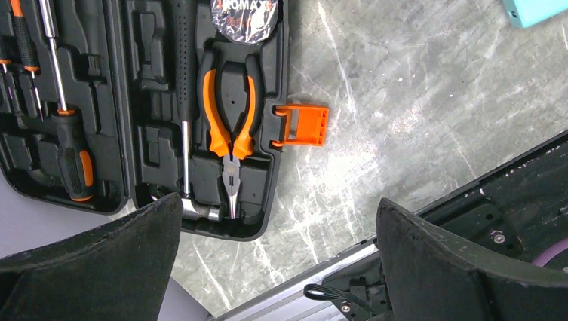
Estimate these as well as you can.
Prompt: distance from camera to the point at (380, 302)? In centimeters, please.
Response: 36

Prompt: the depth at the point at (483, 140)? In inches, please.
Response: 11

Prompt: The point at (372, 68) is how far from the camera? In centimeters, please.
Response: 27

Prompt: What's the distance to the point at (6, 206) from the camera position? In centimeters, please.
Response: 35

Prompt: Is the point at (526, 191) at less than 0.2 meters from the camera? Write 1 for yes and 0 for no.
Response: 0

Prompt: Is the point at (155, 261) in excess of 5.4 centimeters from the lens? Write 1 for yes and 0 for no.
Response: 1

